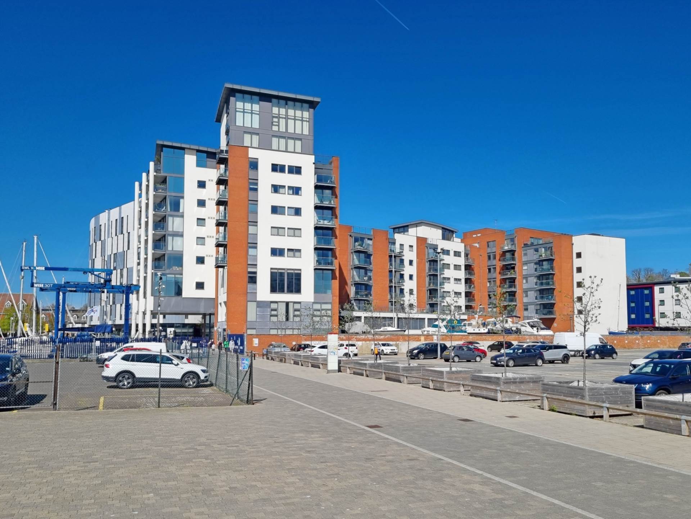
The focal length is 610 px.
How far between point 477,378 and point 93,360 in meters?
33.4

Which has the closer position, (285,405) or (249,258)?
(285,405)

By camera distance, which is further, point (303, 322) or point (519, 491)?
point (303, 322)

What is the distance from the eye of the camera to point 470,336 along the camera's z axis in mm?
71500

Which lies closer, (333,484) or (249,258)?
(333,484)

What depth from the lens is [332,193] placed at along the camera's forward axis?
76000mm

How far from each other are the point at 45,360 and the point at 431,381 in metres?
34.3

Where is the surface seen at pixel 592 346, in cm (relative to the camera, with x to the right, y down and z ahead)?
(2276, 803, 5581)

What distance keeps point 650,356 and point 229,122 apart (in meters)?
52.2

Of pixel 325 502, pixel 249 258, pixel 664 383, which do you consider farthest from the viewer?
pixel 249 258

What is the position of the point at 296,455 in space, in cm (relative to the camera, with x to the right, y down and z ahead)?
(-94, 376, 1166)

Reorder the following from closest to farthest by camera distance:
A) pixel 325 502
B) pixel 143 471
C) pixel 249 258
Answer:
pixel 325 502 → pixel 143 471 → pixel 249 258

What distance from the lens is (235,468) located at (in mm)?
10461

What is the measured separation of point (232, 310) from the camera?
70.4 meters

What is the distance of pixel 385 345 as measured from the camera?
61469 millimetres

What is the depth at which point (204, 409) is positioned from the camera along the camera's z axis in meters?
18.7

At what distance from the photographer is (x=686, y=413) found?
14906 millimetres

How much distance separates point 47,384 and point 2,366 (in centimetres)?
877

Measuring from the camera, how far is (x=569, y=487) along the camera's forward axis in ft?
31.0

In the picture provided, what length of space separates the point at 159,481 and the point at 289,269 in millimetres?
63714

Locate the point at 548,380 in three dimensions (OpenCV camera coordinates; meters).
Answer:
(8.98, 5.35, 26.86)

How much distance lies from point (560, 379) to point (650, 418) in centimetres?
1596

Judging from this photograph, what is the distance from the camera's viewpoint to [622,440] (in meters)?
13.8
